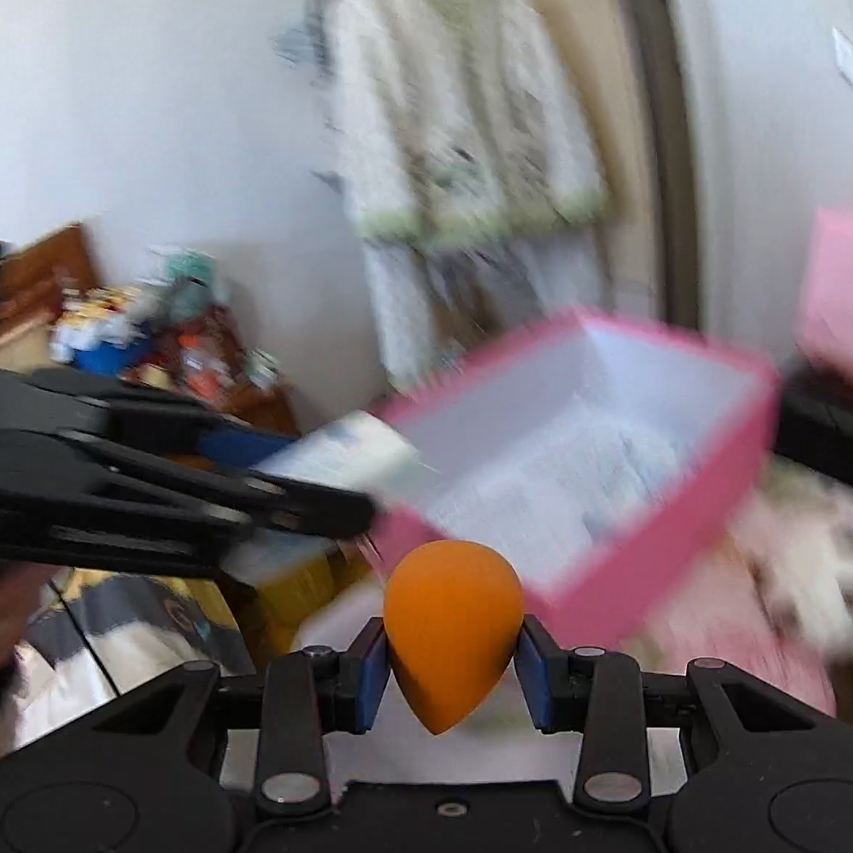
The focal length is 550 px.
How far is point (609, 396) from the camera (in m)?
0.511
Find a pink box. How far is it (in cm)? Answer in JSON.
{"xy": [679, 386], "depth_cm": 43.5}
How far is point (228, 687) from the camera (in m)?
0.087
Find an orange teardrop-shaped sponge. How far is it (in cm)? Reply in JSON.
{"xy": [451, 598], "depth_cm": 12.6}
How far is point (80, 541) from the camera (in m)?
0.110
